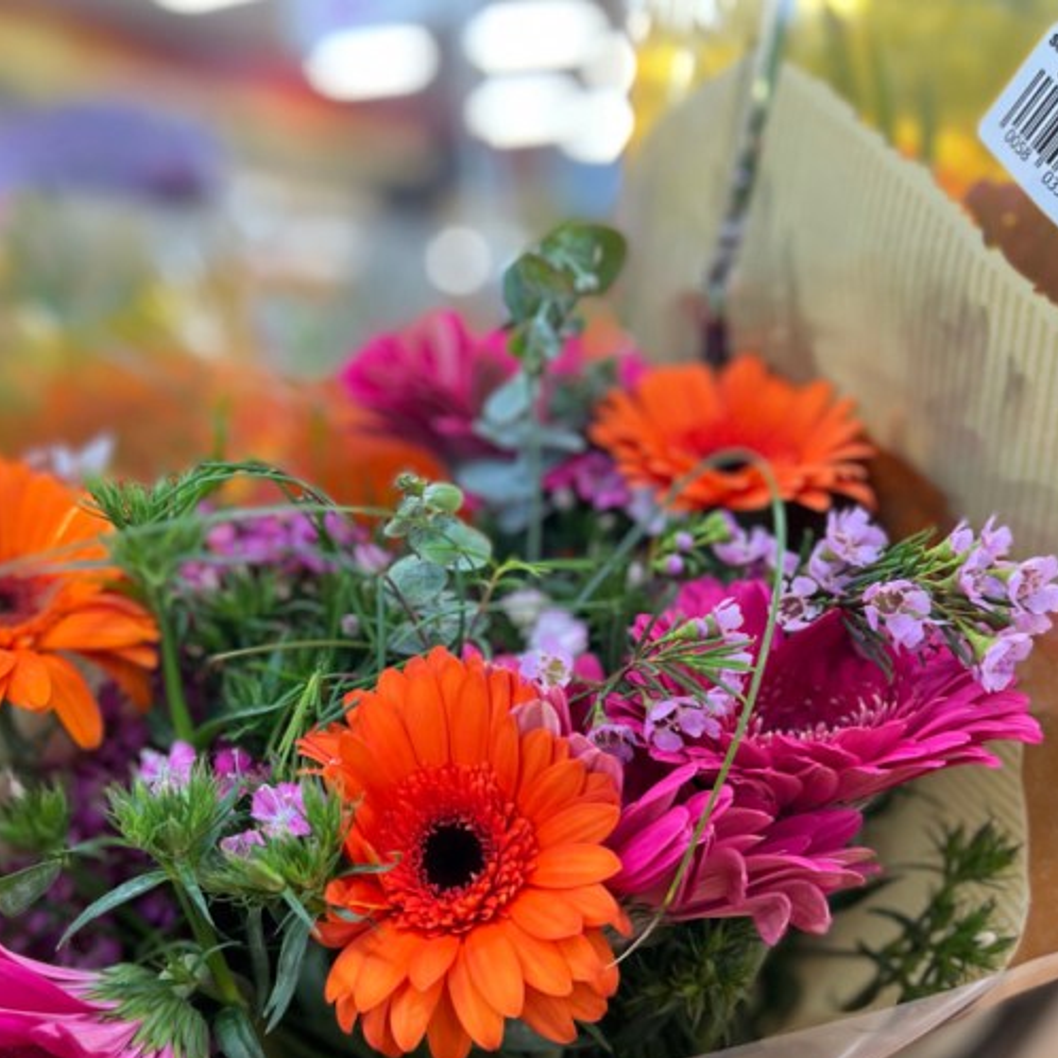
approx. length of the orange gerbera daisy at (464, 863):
9 cm.
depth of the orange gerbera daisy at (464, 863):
35 cm.
